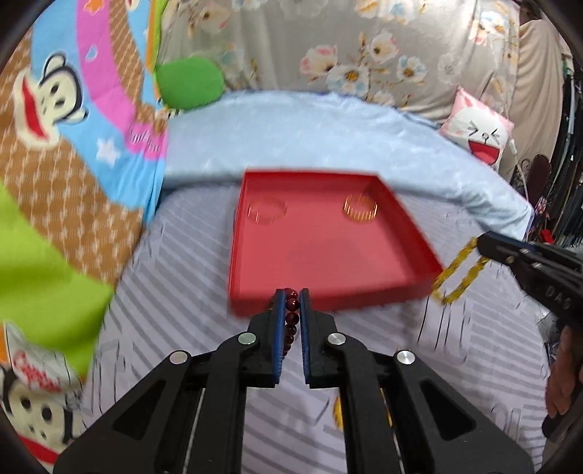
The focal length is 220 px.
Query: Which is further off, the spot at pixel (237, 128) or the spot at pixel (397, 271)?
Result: The spot at pixel (237, 128).
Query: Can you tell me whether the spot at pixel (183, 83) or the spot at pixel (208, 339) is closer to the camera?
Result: The spot at pixel (208, 339).
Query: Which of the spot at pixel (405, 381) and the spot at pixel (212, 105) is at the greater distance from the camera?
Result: The spot at pixel (212, 105).
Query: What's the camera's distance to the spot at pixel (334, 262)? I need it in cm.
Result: 28.6 centimetres.
